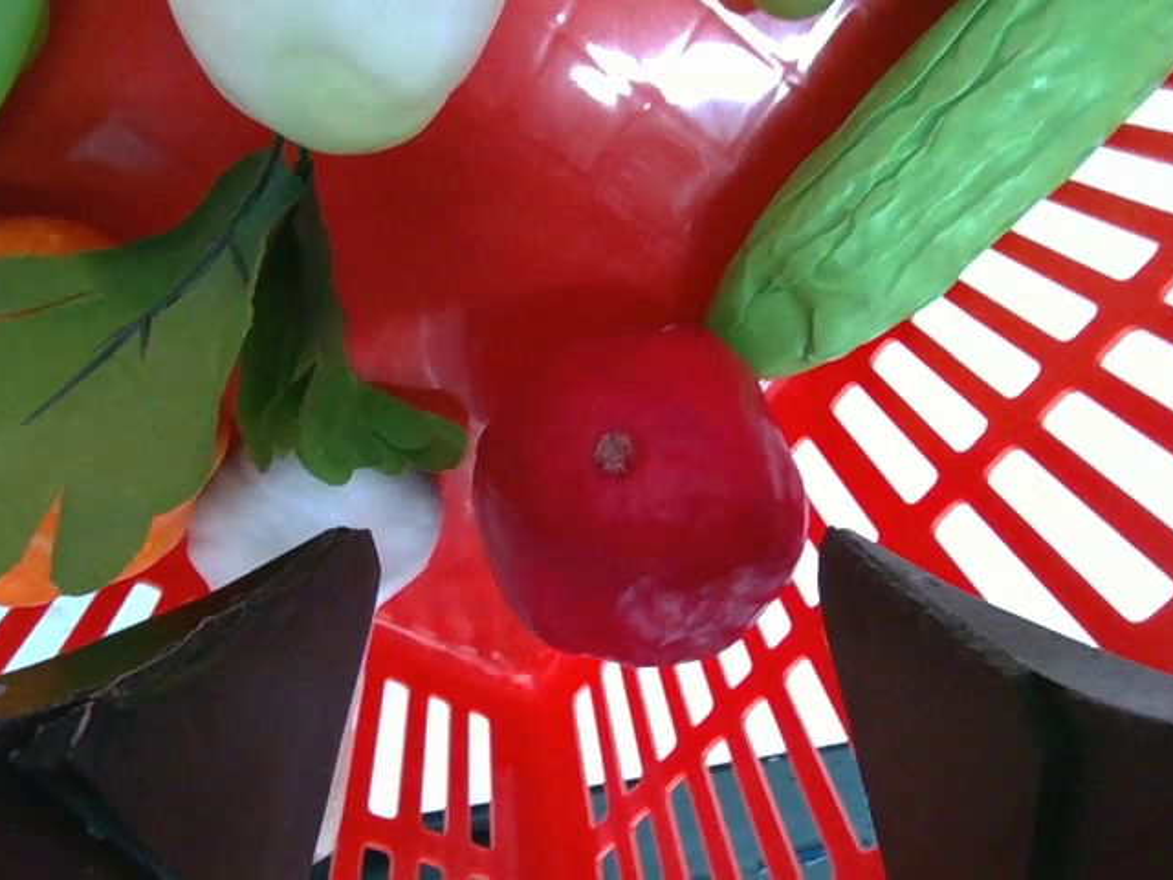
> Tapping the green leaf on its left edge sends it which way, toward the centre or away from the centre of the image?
toward the centre
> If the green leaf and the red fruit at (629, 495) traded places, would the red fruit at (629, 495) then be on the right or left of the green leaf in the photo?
left
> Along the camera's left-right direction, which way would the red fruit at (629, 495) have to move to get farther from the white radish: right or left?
right
